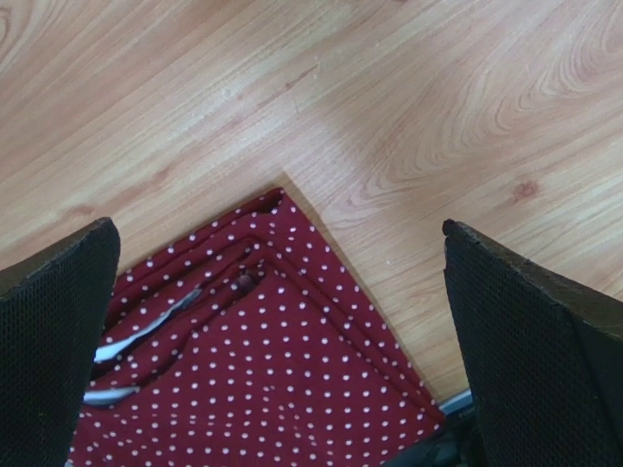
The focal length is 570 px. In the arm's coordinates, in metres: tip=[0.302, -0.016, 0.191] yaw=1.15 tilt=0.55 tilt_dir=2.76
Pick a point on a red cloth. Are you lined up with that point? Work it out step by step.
Red cloth: at (273, 374)
Going straight down, the gripper lands at: (289, 87)
Error right in the picture ~ -0.007 m
Error up in the picture ~ -0.180 m
Picture right, in the arm's axes = (cos(yaw), sin(yaw)) = (cos(1.15), sin(1.15)) = (0.408, 0.913)
Picture up, in the arm's axes = (-sin(yaw), cos(yaw)) = (-0.913, 0.408)
Move = error right * picture right + error up * picture up = -0.007 * (0.408, 0.913) + (-0.180) * (-0.913, 0.408) = (0.161, -0.080) m
Goal = tip + move = (0.302, -0.016) + (0.161, -0.080) = (0.463, -0.096) m
Distance to move = sqrt(0.161**2 + (-0.080)**2) = 0.180 m
Lined up (within 0.02 m)? 0.180 >= 0.02, so no
